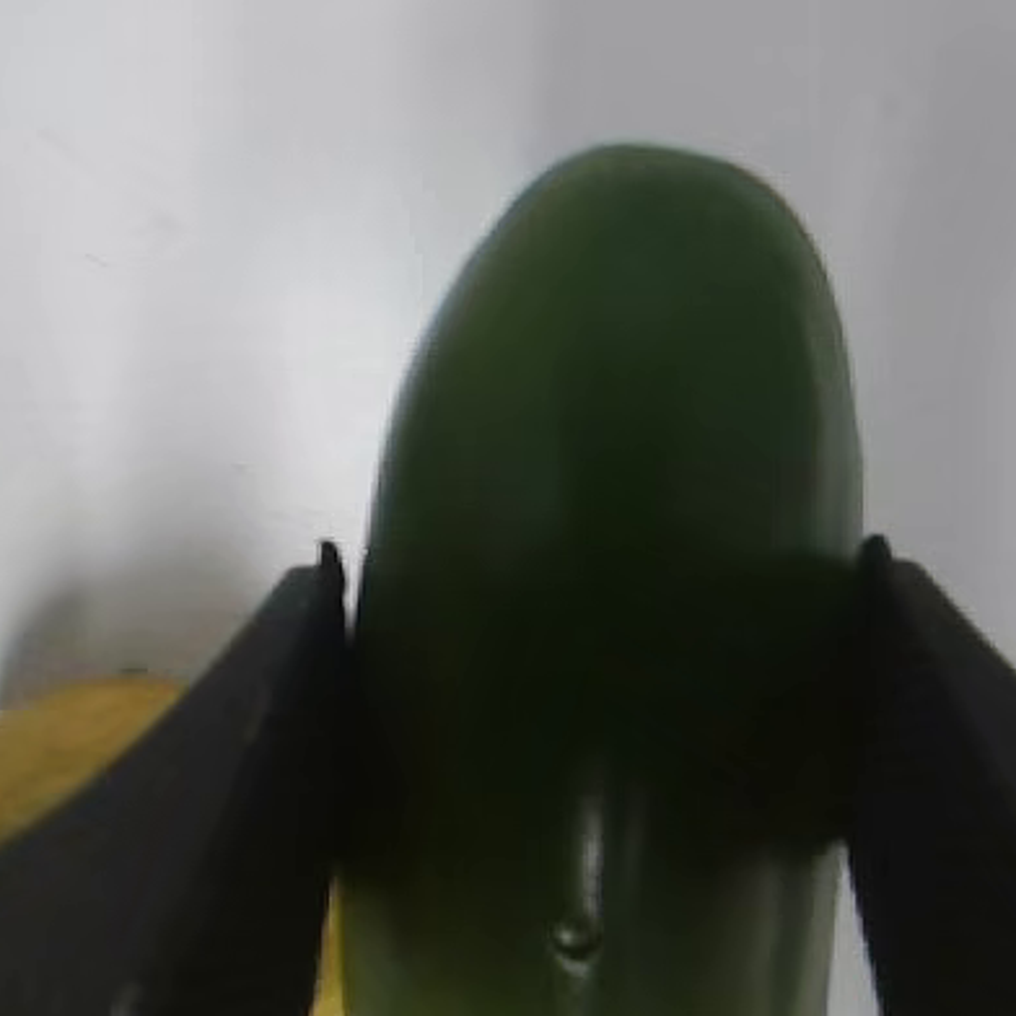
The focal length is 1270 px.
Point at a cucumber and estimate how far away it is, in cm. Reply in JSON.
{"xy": [612, 563], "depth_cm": 9.5}
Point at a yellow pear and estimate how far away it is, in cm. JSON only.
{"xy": [94, 711], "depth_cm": 21.5}
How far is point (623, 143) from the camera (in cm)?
20.4
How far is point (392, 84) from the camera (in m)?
0.22
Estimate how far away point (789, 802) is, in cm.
10.1
